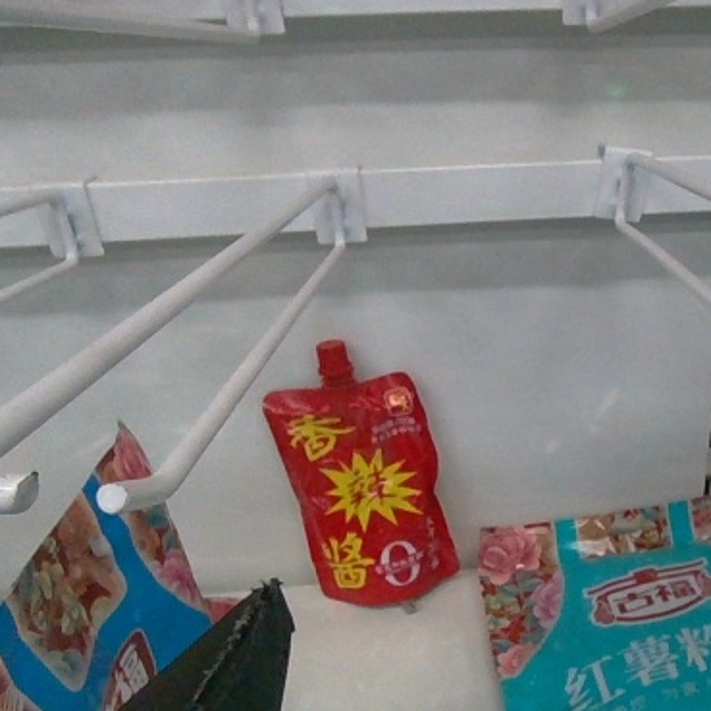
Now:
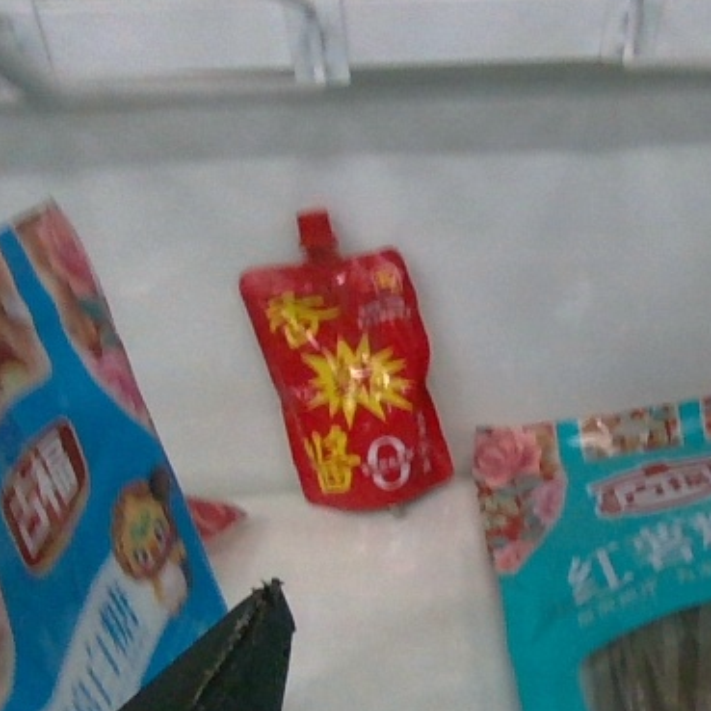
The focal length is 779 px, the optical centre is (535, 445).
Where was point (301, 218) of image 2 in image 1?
[320, 350]
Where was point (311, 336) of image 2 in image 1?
[328, 451]
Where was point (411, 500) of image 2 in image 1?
[421, 595]
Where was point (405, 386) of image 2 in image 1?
[415, 494]
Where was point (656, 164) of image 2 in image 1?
[647, 295]
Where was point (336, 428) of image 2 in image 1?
[352, 534]
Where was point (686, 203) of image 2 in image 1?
[675, 327]
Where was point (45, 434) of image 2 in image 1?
[125, 649]
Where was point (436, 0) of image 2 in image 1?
[446, 174]
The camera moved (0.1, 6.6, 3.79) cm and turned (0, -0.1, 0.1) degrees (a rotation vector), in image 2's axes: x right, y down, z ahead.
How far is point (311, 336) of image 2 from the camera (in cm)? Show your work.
Match in image 1: (328, 451)
Lens distortion: small
Without the rotation = (328, 451) rotated by (0, 0.1, -0.1) degrees = (329, 451)
Parallax in y = 451 − 336 = 115 px
Pixels from centre = 451 − 445 = 6 px
Depth = (focal length × move down − pixels from centre × move ahead) / parallax = (779 × 6.6 − 6 × 3.79) / 115 = (5141.4 − 22.74) / 115 = 5118.66 / 115 = 44.5 cm
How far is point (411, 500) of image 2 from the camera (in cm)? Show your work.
Match in image 1: (421, 595)
Lens distortion: small
Without the rotation = (421, 595) rotated by (0, 0.1, -0.1) degrees = (423, 595)
Parallax in y = 595 − 500 = 95 px
Pixels from centre = 595 − 445 = 150 px
Depth = (focal length × move down − pixels from centre × move ahead) / parallax = (779 × 6.6 − 150 × 3.79) / 95 = (5141.4 − 568.5) / 95 = 4572.9 / 95 = 48.1 cm
